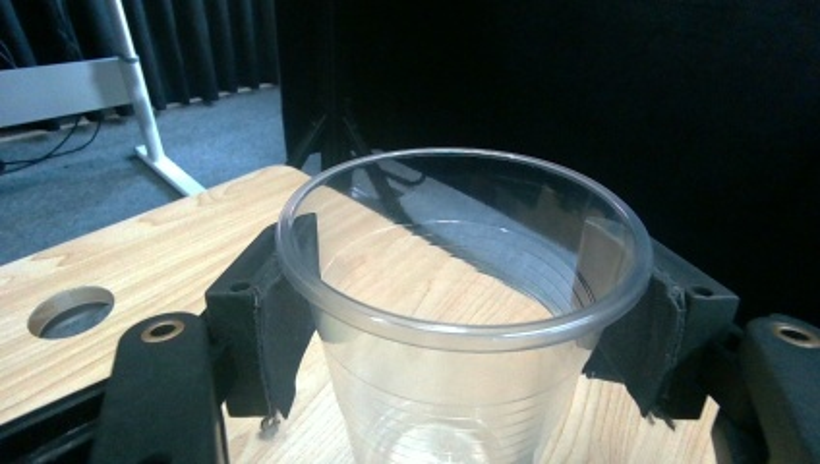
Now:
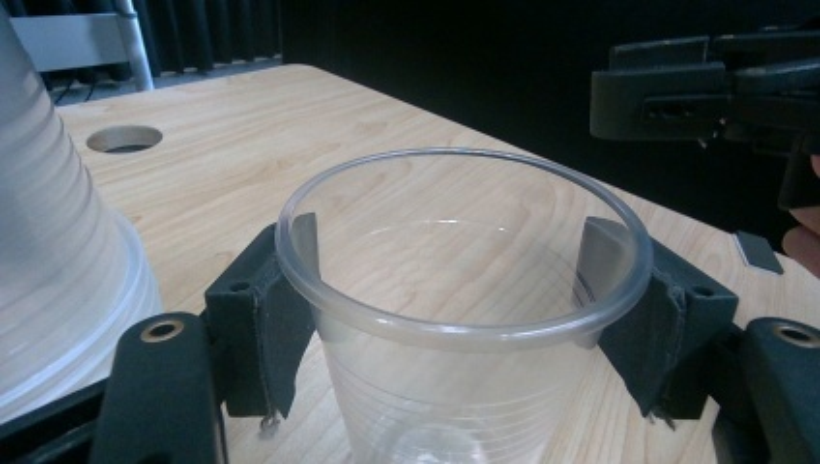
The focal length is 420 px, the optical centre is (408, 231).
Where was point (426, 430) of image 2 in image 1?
moved
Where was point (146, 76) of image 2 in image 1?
[148, 117]
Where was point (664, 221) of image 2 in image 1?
hidden
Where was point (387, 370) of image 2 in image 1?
moved
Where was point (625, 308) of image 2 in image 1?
on the gripper
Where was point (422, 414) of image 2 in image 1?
moved
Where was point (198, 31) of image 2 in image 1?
[202, 63]
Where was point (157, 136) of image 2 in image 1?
[111, 298]
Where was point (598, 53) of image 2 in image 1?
[604, 99]
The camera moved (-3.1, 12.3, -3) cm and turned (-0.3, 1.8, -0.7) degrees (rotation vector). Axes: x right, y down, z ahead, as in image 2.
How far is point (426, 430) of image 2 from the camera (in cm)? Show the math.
Match in image 1: it moved, so can't triangulate
Depth by eye ≈ 7.8 cm
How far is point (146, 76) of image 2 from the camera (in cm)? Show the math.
Match in image 1: (148, 117)
Lens distortion: small
With the camera's turn undone = (148, 117) rotated by (0.3, -1.8, 0.7) degrees = (130, 109)
Disparity in y = 109 - 76 = 33 px
Pixels from centre = 109 - 231 = -122 px
Depth = (focal length × move down - pixels from centre × move ahead) / disparity = (420 × 12.3 - (-122) × (-3)) / 33 = (5166 - 366) / 33 = 4800 / 33 = 145.5 cm
